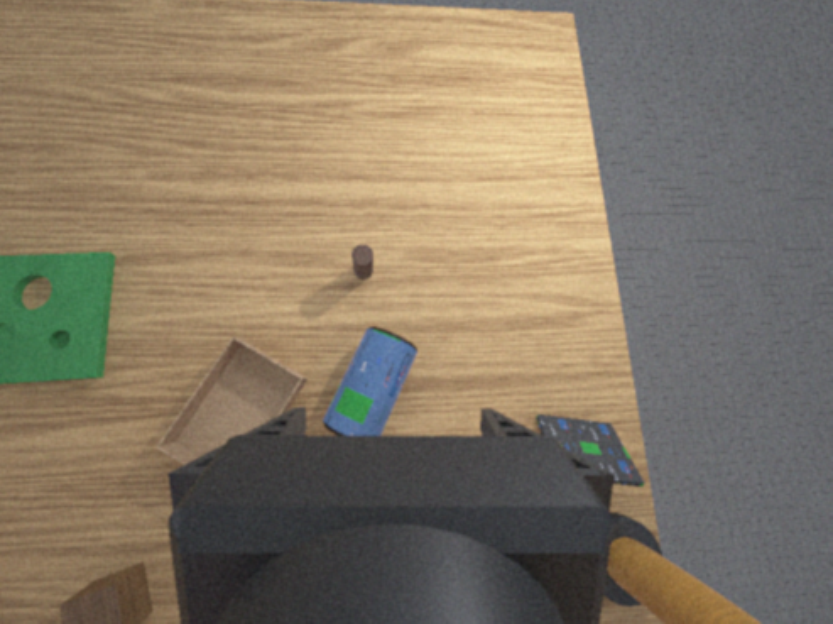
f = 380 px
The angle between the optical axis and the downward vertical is 13°.
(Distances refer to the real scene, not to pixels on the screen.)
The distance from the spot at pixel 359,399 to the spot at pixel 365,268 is 15.1 cm.
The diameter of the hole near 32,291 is 4.3 cm.
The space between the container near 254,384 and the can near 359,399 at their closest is 4.0 cm.
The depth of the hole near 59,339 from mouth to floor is 1.1 cm.
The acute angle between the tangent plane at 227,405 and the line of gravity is 90°.
